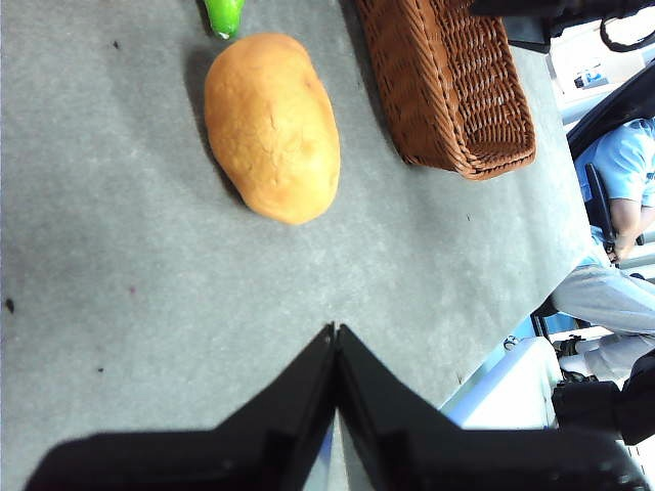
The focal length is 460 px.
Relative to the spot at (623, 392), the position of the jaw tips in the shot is higher.
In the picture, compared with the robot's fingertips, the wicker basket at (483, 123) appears higher.
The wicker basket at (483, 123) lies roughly 0.40 meters from the fingertips.
